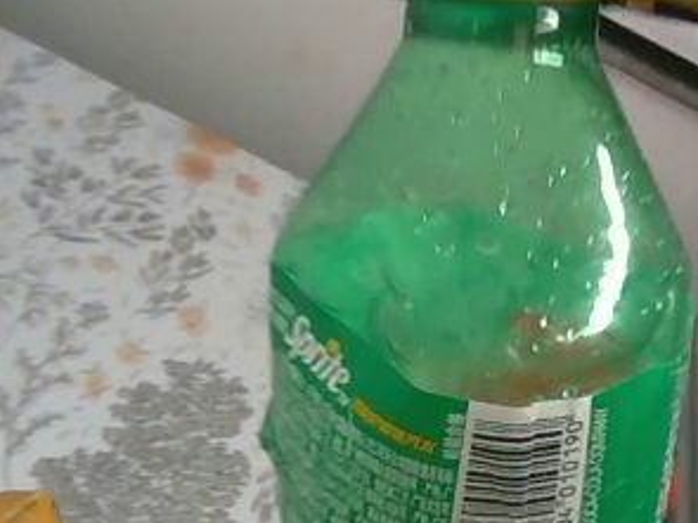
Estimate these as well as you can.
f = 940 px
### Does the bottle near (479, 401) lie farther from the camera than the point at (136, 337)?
No

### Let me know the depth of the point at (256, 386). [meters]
0.566 m

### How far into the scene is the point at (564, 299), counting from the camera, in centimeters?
11.1 cm

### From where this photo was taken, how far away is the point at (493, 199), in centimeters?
11.2 cm

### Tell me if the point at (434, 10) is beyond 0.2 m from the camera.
No

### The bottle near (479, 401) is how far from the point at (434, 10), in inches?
1.9 in

